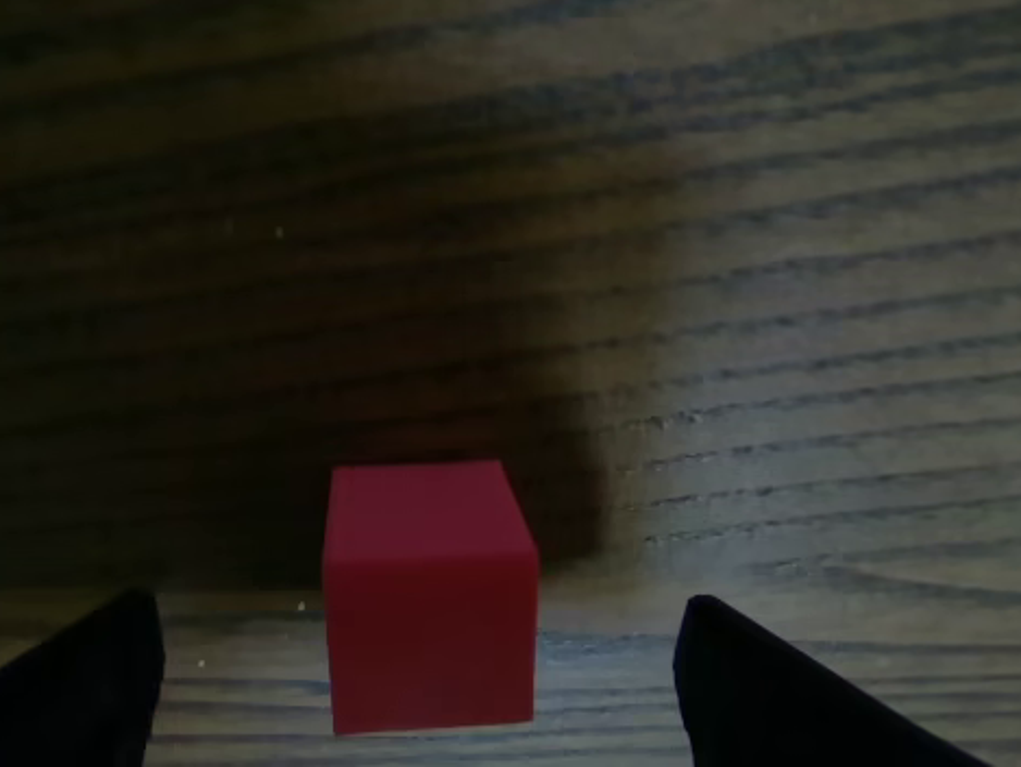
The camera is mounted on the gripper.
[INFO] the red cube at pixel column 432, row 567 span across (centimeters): 2.5
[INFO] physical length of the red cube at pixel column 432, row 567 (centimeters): 3.6
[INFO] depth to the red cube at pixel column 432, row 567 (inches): 3.2
